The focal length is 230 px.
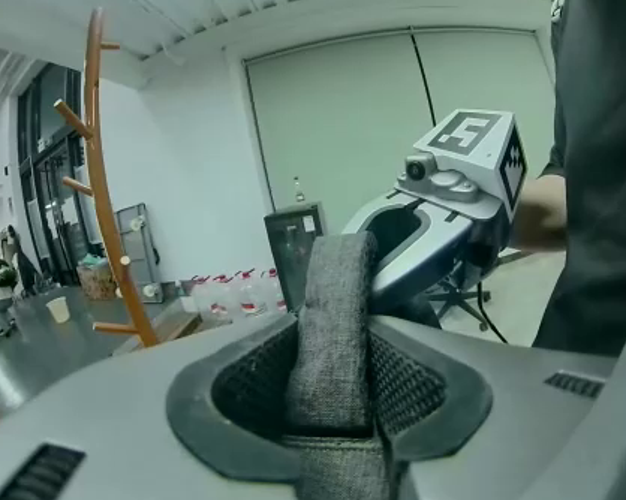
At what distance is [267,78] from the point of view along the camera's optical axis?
183.4 centimetres

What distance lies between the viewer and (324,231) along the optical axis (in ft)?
5.202

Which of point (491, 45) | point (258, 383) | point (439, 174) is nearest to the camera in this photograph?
point (258, 383)

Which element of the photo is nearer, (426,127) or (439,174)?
(439,174)

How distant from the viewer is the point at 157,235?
2.331 metres

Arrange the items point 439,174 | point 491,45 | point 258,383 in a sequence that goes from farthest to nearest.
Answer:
point 491,45 → point 439,174 → point 258,383

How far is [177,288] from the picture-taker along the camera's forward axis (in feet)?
7.989

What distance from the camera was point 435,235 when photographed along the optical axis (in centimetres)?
13.5

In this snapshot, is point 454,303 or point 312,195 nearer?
point 454,303

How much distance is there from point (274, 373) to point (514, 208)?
0.190 meters

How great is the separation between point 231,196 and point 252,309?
1127mm

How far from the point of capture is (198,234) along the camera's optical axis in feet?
7.442

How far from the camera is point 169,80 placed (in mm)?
1785

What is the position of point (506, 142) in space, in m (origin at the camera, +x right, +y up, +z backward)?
(0.135, 0.069, -0.114)

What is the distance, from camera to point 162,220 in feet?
7.450

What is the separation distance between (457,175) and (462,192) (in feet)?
0.048

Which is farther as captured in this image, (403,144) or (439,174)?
(403,144)

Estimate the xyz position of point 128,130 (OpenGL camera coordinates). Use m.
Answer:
(-2.209, 1.290, -2.001)

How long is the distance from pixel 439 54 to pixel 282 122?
1.785 m

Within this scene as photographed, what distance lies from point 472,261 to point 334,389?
0.137m

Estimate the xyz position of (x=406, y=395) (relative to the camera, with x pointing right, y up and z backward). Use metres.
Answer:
(0.036, -0.059, -0.081)

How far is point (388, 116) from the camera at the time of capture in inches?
71.75

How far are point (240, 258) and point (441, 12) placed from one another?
128.71 inches
